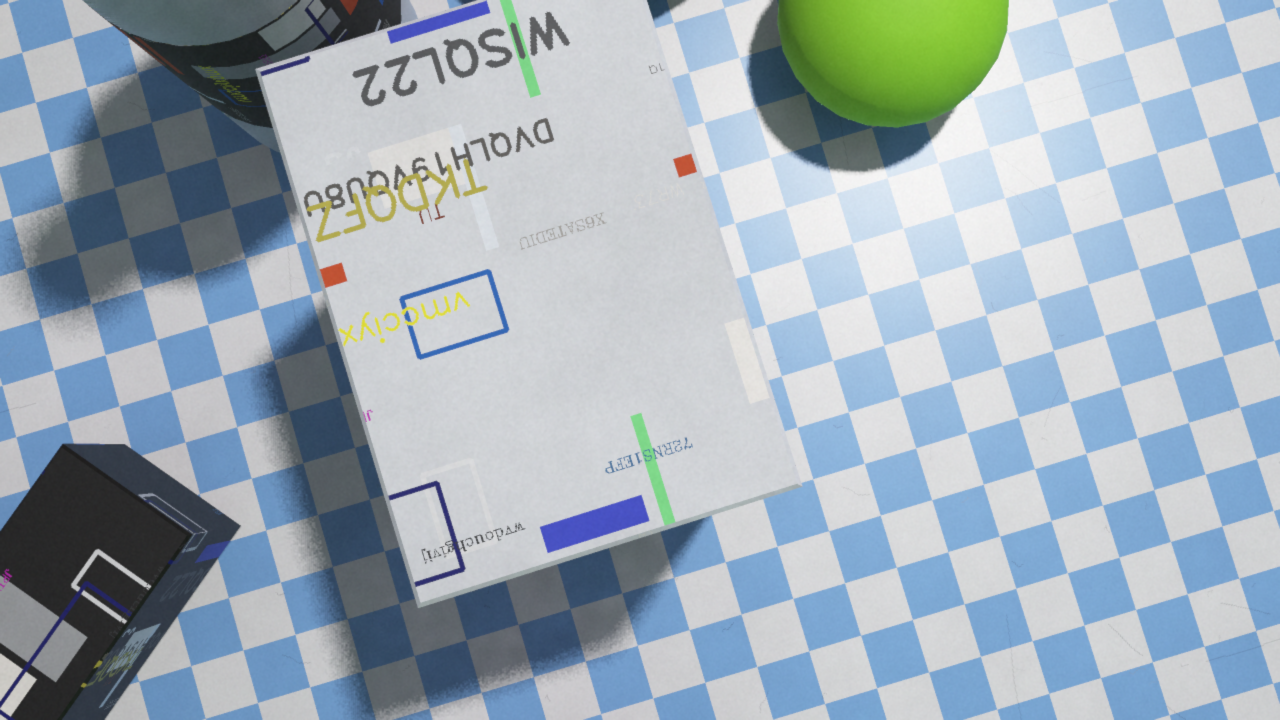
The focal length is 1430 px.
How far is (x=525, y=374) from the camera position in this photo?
0.242 m

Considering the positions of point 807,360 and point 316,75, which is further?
point 807,360

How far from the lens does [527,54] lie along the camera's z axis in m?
0.246

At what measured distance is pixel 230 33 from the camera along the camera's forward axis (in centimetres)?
28.9

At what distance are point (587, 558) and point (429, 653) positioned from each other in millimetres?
51

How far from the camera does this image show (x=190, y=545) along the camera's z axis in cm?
36.2

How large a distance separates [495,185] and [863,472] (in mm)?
189

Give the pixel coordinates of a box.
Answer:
(525, 285)

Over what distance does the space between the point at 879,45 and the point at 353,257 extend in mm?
167

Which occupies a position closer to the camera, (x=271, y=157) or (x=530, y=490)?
(x=530, y=490)

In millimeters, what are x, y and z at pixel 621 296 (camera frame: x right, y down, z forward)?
(-3, -11, 243)

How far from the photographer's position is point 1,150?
1.336 feet

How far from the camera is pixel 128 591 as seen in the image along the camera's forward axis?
355 millimetres

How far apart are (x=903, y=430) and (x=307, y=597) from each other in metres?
0.173

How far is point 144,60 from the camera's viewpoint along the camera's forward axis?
40.9 cm

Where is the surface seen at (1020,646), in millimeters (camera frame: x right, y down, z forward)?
(105, 79, 397)

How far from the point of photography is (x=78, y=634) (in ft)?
1.162

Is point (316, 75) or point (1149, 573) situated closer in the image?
point (316, 75)
